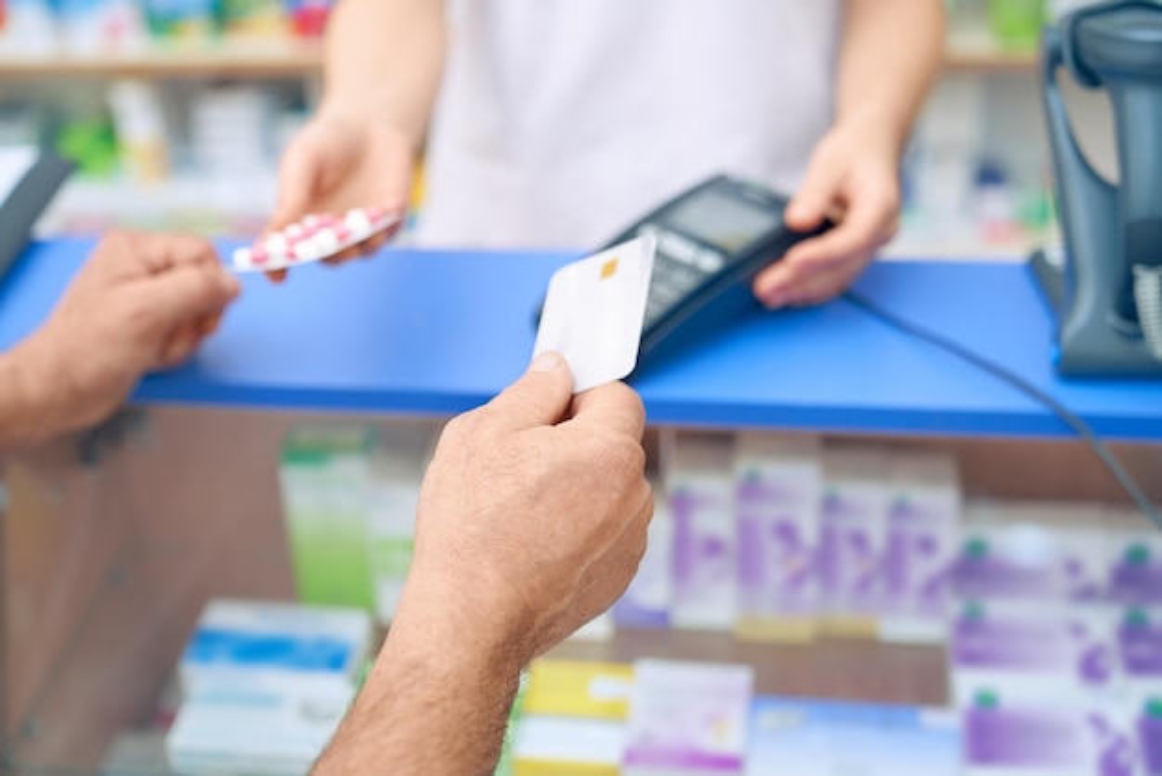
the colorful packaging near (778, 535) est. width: 0.05 meters
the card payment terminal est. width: 0.07 meters
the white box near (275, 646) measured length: 0.11 meters
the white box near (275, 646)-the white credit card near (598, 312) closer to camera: The white credit card
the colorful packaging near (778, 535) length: 0.12 meters
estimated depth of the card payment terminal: 1.19 meters
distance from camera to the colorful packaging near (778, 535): 1.22 meters
